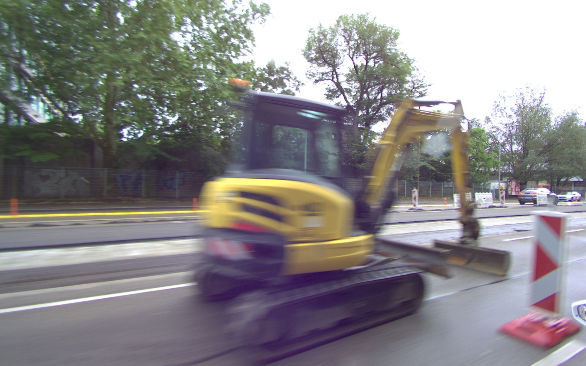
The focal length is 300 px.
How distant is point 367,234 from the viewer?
4.00 m

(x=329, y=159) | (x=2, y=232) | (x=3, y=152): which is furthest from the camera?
(x=3, y=152)

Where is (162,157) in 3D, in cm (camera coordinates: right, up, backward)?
(-1076, 213, -2439)

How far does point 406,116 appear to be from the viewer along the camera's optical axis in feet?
14.9

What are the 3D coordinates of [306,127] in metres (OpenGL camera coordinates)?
(0.16, 0.78, -4.20)

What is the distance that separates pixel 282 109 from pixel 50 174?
89.8 ft

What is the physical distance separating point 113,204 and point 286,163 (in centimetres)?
2019

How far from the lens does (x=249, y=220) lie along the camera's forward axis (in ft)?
9.54

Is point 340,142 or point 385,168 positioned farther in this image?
point 385,168

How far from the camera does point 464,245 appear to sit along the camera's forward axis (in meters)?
6.19

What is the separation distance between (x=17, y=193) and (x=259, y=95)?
1066 inches

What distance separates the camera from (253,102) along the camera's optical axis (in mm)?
3344

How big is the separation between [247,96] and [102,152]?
24256 mm

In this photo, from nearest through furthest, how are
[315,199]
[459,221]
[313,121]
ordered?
[315,199], [313,121], [459,221]

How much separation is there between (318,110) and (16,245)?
23.7 feet

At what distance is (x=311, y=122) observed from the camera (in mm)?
4400

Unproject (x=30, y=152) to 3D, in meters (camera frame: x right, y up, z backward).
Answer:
(-16.19, 1.95, -18.40)

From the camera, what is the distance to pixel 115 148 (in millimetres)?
23488

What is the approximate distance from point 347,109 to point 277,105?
0.86 m

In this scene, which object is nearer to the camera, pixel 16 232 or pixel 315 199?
pixel 315 199

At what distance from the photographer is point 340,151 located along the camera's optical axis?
3.91 m

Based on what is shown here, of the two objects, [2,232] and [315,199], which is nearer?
[315,199]

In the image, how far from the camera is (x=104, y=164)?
22804 mm
